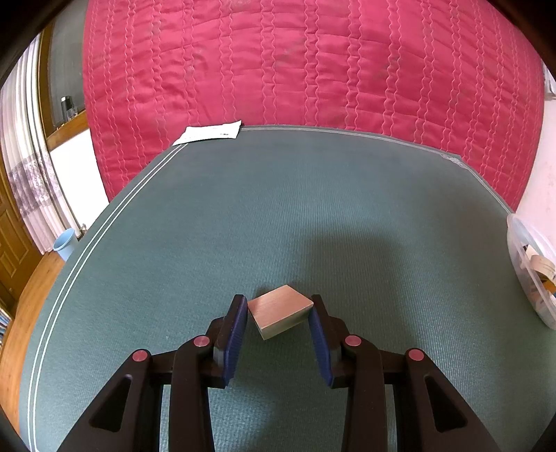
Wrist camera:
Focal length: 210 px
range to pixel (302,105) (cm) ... 43.3
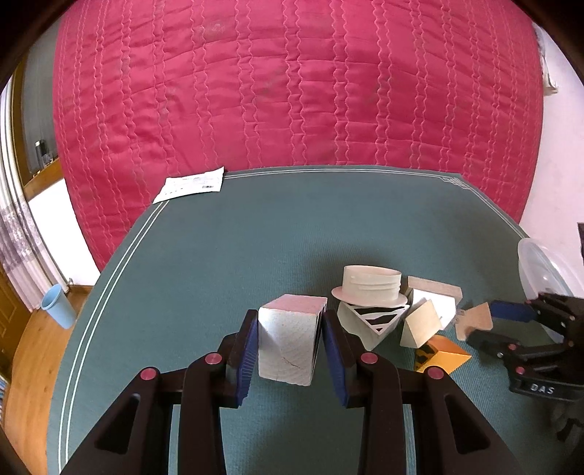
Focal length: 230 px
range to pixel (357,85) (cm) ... 37.2
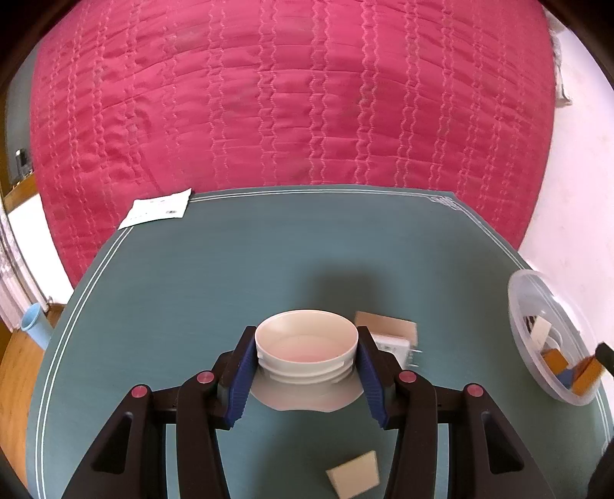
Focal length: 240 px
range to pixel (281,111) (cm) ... 38.6
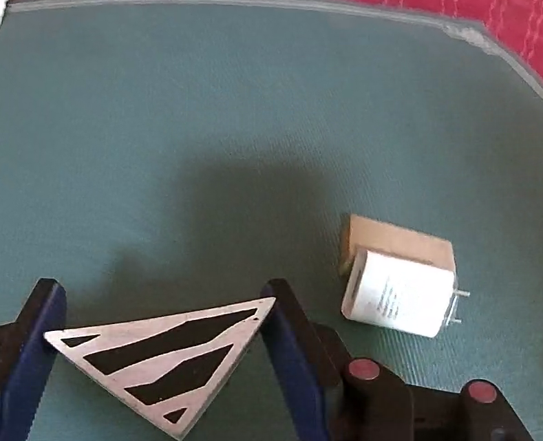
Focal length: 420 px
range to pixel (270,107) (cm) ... 28.4
